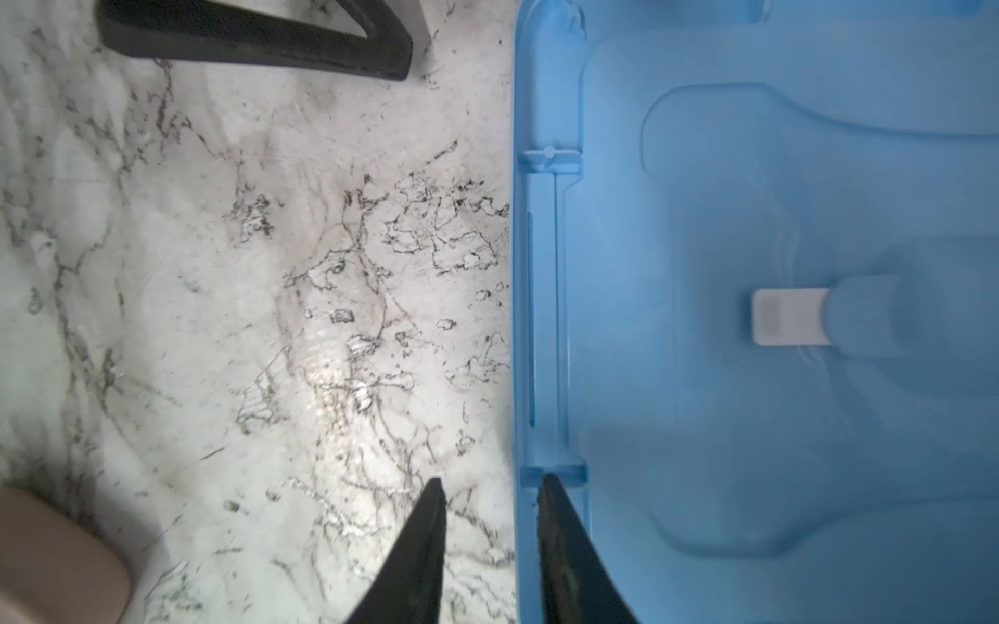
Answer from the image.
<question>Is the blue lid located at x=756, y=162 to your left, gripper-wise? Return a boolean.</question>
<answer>false</answer>
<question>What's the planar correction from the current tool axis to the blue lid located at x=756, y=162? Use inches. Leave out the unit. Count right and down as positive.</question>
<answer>3.9, -2.8</answer>
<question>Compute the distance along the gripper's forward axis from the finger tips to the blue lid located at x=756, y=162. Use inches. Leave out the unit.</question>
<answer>2.7</answer>
